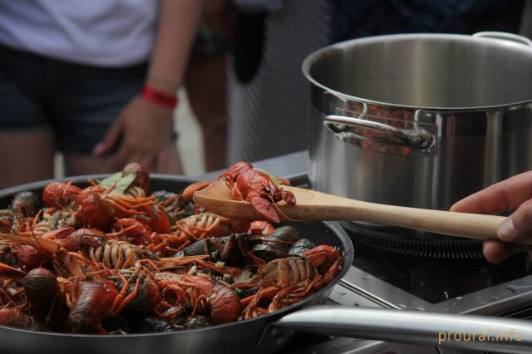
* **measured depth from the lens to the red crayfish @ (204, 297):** 1.1 m
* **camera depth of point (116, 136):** 1.9 m
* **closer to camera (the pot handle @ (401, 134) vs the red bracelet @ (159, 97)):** The pot handle
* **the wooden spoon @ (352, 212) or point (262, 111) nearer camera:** The wooden spoon @ (352, 212)
